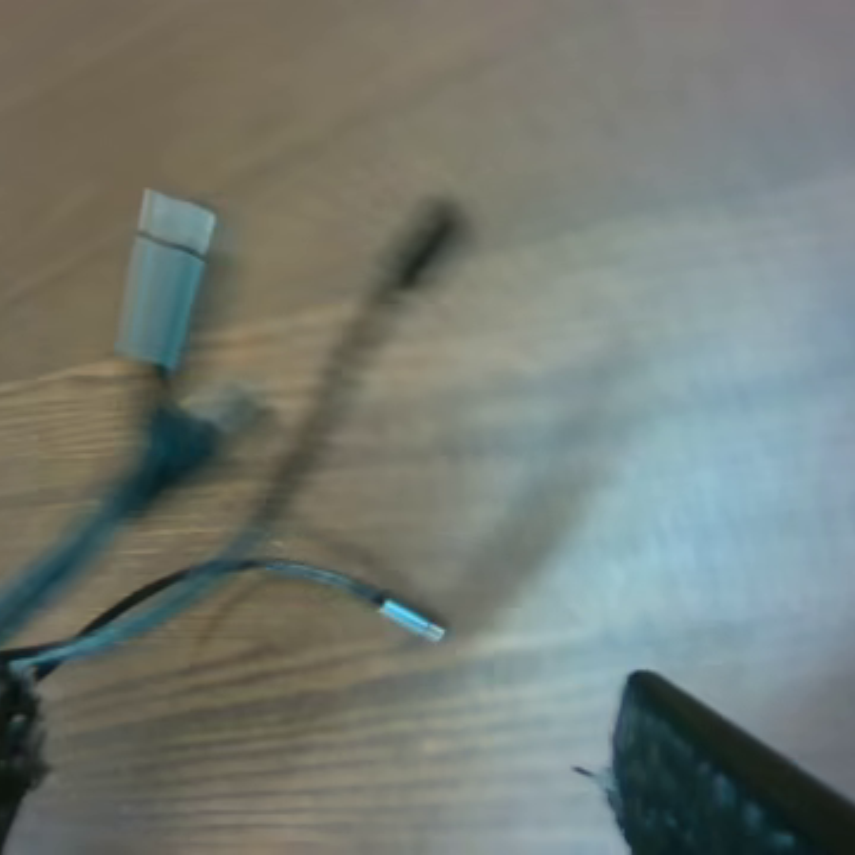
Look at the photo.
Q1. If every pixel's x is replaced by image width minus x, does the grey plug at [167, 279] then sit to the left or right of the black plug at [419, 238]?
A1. right

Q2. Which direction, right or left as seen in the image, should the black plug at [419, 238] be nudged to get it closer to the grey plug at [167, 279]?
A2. left

